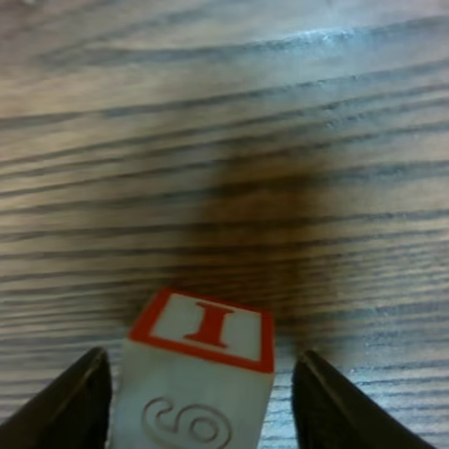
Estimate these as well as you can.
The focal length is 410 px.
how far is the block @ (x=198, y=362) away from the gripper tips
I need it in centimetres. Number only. 1.8
